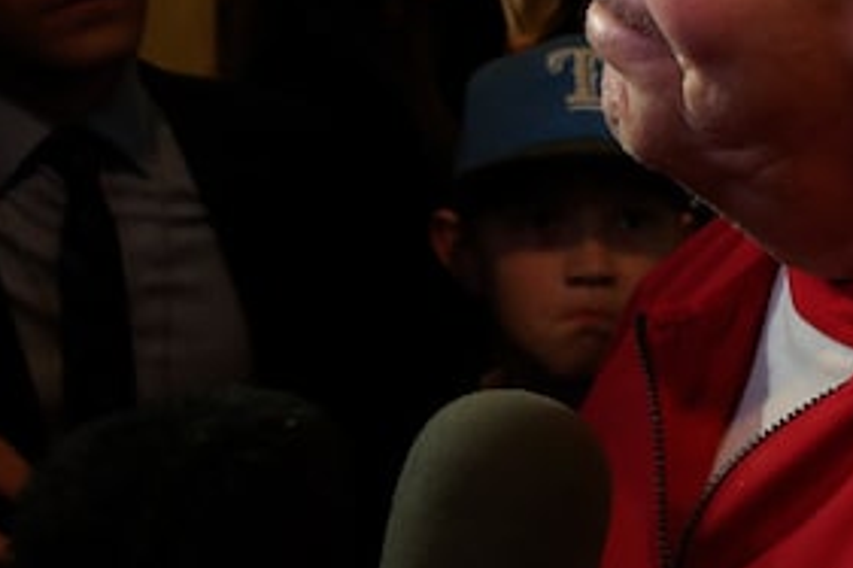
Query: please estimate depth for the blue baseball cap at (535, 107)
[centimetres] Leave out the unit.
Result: 78.6
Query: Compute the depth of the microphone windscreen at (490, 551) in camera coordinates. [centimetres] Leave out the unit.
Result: 41.6
